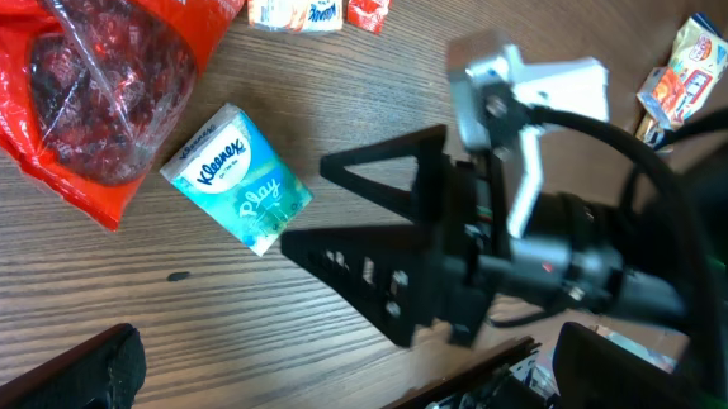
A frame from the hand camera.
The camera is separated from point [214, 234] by 25.1 cm.
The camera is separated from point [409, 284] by 17.4 cm.
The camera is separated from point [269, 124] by 24.8 cm.
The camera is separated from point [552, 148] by 50.5 cm.
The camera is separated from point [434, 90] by 33.3 cm.
